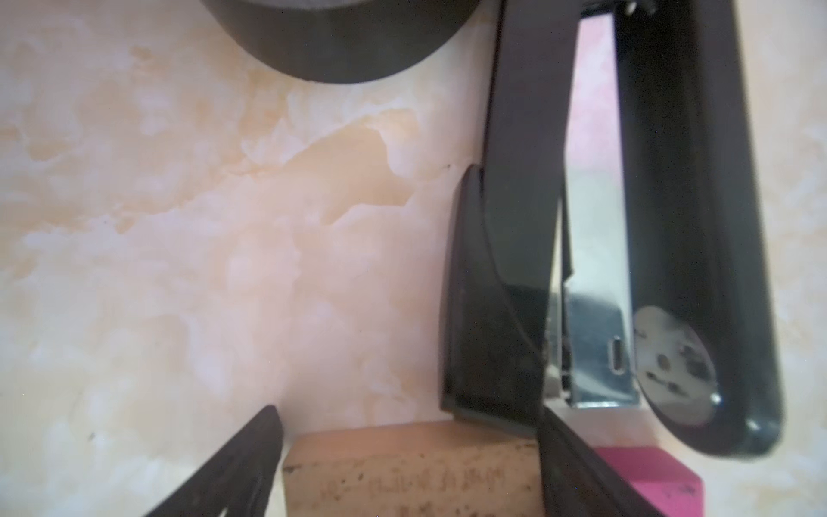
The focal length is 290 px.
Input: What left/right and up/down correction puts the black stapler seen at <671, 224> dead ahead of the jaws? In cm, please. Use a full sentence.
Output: Aiming the tool tip at the black stapler seen at <671, 224> without moving forward requires 6.3 cm right and 6.4 cm up.
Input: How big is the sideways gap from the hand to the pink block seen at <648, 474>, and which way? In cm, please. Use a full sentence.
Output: Laterally, the pink block seen at <648, 474> lies away from the gripper tips by 7.2 cm right.
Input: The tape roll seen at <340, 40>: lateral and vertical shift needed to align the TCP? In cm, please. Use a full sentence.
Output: To line the gripper up with the tape roll seen at <340, 40>, it should move 1.8 cm left and 10.2 cm up.
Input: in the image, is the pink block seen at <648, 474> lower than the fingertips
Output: Yes.
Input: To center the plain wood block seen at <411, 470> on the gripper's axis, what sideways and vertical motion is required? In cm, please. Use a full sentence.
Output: To point right at the plain wood block seen at <411, 470>, I need to shift 0.2 cm right and 0.1 cm down.
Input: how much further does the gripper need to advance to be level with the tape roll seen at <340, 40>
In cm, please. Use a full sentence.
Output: Along the tool axis, the tape roll seen at <340, 40> sits beyond the tool tip by 3.3 cm.
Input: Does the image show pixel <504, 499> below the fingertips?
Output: Yes.
